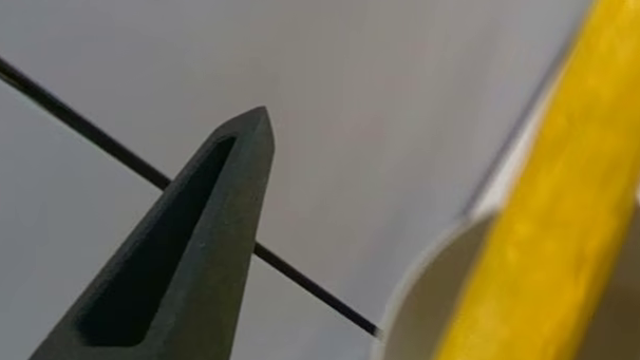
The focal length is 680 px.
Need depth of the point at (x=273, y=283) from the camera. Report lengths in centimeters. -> 25.9
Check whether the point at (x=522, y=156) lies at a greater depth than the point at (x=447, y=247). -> yes
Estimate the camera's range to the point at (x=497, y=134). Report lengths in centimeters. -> 32.4
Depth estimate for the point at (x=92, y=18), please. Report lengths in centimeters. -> 18.9
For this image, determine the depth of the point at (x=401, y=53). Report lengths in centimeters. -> 26.4
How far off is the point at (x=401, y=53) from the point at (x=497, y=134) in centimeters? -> 8.6
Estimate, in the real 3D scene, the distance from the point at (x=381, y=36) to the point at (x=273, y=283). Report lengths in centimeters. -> 10.0
